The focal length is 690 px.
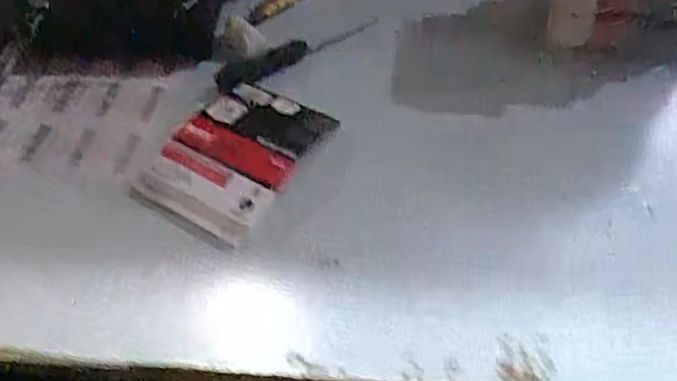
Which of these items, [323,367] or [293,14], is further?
[293,14]

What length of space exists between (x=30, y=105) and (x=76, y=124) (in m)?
0.04

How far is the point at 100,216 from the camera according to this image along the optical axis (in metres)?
0.54

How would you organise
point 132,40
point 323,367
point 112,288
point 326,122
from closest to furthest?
point 323,367
point 112,288
point 326,122
point 132,40

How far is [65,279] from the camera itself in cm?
51.8

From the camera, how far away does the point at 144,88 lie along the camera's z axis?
592 mm

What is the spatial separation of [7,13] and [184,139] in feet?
0.63

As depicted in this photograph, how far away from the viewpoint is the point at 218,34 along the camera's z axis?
0.64 meters

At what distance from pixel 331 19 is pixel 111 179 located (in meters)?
0.28

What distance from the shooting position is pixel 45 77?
1.937ft

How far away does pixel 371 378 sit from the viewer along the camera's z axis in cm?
43.7

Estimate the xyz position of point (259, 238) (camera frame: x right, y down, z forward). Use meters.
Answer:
(-0.057, 0.034, 0.494)

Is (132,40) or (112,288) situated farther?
(132,40)

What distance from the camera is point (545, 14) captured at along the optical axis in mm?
654

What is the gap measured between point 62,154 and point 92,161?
2.8 cm

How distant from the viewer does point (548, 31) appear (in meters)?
0.69

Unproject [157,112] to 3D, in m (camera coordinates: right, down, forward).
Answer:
(-0.153, -0.066, 0.581)

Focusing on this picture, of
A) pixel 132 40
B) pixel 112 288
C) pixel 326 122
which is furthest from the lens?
pixel 132 40

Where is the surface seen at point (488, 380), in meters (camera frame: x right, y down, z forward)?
(0.093, 0.118, 0.427)

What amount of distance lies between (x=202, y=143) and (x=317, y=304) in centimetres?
16.0

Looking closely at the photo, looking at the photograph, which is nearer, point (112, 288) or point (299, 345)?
point (299, 345)

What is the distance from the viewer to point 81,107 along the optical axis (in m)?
0.59

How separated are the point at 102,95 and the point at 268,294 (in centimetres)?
24.9
